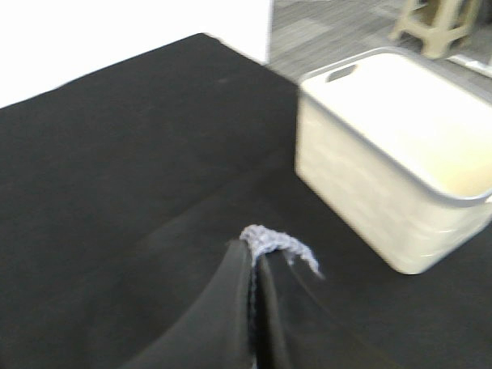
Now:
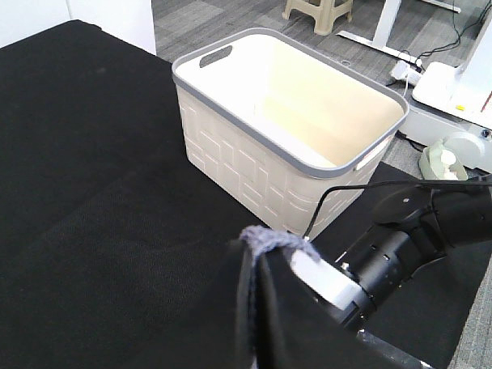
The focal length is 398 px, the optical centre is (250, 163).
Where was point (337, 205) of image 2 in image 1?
[458, 238]
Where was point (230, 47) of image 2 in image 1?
[355, 65]
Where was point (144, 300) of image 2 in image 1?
hidden
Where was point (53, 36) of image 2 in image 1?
[182, 46]
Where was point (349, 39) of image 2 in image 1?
[458, 65]
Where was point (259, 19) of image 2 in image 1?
[365, 39]
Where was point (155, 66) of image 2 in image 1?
[270, 80]
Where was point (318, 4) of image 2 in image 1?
[430, 26]
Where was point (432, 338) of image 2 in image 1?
out of view
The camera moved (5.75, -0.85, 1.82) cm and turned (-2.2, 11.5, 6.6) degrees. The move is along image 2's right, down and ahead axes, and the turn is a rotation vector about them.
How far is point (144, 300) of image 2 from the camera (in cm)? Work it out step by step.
In image 1: hidden, so can't triangulate
Depth ~ 59.9 cm
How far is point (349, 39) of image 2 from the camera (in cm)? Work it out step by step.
In image 1: (458, 65)
Lens distortion: small
Without the rotation = (458, 65) rotated by (2.2, -11.5, -6.6) degrees = (354, 39)
Shift in x = 354 - 349 = 5 px, too small to triangulate
Depth ~ 292.3 cm
